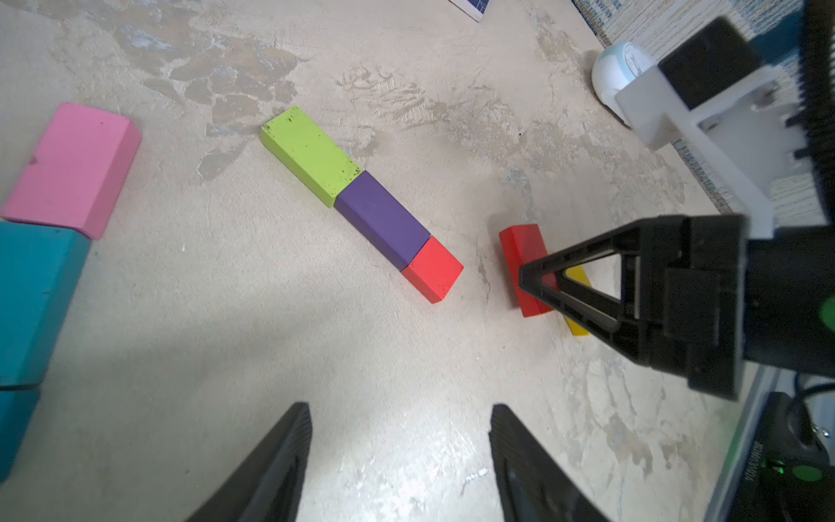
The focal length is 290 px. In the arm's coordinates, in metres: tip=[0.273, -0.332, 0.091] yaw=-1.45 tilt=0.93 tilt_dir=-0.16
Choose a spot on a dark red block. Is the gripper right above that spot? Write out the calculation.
Dark red block: at (519, 252)
Going straight down, the gripper lands at: (357, 407)
Gap right in the image ≈ 0.108 m
Gap up in the image ≈ 0.094 m
Image right, in the arm's axes = (cos(yaw), sin(yaw)) = (cos(-1.45), sin(-1.45)) = (0.121, -0.993)
Image up, in the arm's axes = (-sin(yaw), cos(yaw)) = (0.993, 0.121)
Move = gap right × image right + gap up × image up = 0.108 × (0.121, -0.993) + 0.094 × (0.993, 0.121) = (0.106, -0.096) m
Target = tip + move = (0.273, -0.332) + (0.106, -0.096) = (0.379, -0.428) m
Distance to move = √(0.106² + (-0.096)²) = 0.143 m
Lined up (within 0.02 m)? 0.143 ≥ 0.02, so no
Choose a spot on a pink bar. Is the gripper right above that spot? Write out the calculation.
Pink bar: at (72, 166)
Going straight down, the gripper lands at: (357, 407)
Gap right in the image ≈ -0.149 m
Gap up in the image ≈ 0.100 m
Image right, in the arm's axes = (cos(yaw), sin(yaw)) = (cos(-1.45), sin(-1.45)) = (0.121, -0.993)
Image up, in the arm's axes = (-sin(yaw), cos(yaw)) = (0.993, 0.121)
Move = gap right × image right + gap up × image up = -0.149 × (0.121, -0.993) + 0.100 × (0.993, 0.121) = (0.081, 0.160) m
Target = tip + move = (0.273, -0.332) + (0.081, 0.160) = (0.354, -0.172) m
Distance to move = √(0.081² + 0.160²) = 0.179 m
Lined up (within 0.02 m)? 0.179 ≥ 0.02, so no
